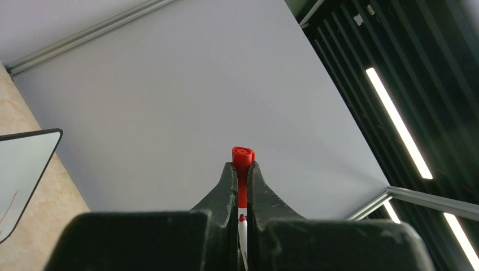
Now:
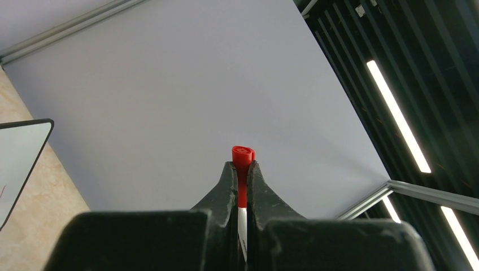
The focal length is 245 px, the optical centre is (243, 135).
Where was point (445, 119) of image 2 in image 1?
[445, 125]
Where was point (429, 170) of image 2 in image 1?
[430, 176]
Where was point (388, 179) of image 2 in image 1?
[387, 185]
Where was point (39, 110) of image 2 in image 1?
[46, 119]
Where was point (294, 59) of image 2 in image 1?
[293, 68]
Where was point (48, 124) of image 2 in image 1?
[57, 133]
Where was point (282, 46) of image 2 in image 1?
[281, 55]
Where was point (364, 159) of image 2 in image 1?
[363, 165]
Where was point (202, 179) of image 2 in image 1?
[203, 186]
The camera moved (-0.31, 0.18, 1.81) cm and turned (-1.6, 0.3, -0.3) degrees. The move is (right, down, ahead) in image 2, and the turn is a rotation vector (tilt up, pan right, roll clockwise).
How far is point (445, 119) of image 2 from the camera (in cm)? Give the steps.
Same point in image 1: (445, 125)
Lens distortion: small
With the camera's turn undone = (445, 125) rotated by (1.6, -0.3, 0.3) degrees = (443, 119)
Shift in x = 443 - 445 = -2 px, too small to triangulate
Depth by eye: about 201.2 cm
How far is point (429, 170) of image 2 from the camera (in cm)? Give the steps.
Same point in image 1: (430, 176)
Lens distortion: small
With the camera's turn undone = (430, 176) rotated by (1.6, -0.3, 0.3) degrees = (427, 170)
Shift in x = 427 - 429 = -2 px, too small to triangulate
Depth by eye: about 240.9 cm
